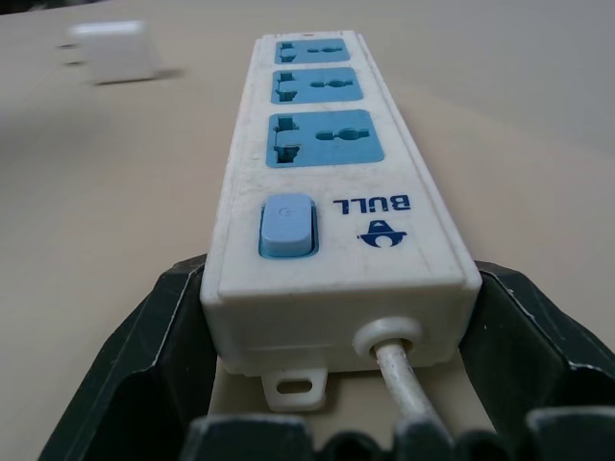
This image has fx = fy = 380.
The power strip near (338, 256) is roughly 2 inches across.
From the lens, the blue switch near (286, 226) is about 3 inches away.
